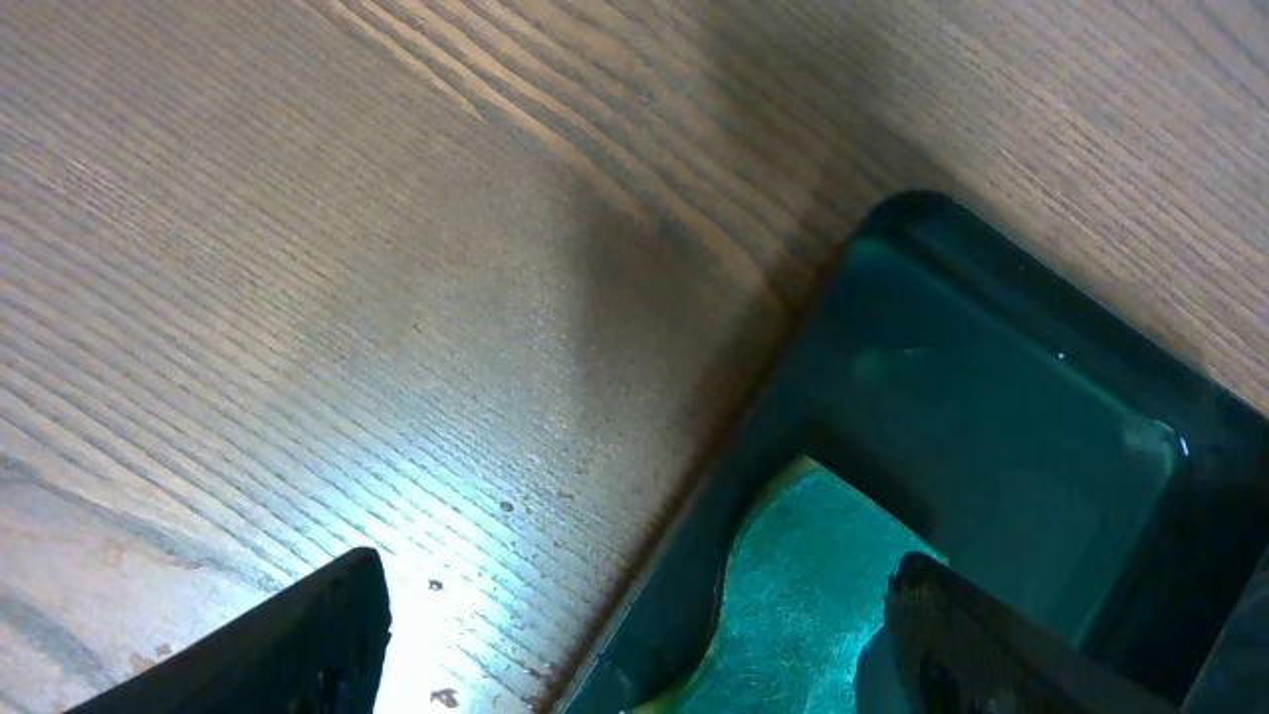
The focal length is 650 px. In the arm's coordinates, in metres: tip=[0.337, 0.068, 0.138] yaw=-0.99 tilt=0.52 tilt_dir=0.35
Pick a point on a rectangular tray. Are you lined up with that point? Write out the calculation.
Rectangular tray: at (992, 415)
Going straight down, the gripper lands at: (584, 464)
Gap right in the image ~ 0.164 m
Gap up in the image ~ 0.020 m
Image right, in the arm's axes = (cos(yaw), sin(yaw)) = (cos(-0.99), sin(-0.99)) = (0.549, -0.836)
Image up, in the arm's axes = (-sin(yaw), cos(yaw)) = (0.836, 0.549)
Move = gap right * image right + gap up * image up = 0.164 * (0.549, -0.836) + 0.020 * (0.836, 0.549) = (0.107, -0.126) m
New position = tip + move = (0.337, 0.068) + (0.107, -0.126) = (0.444, -0.058) m
Length of the move = sqrt(0.107**2 + (-0.126)**2) = 0.165 m
Lined up (within 0.02 m)? 0.165 >= 0.02, so no
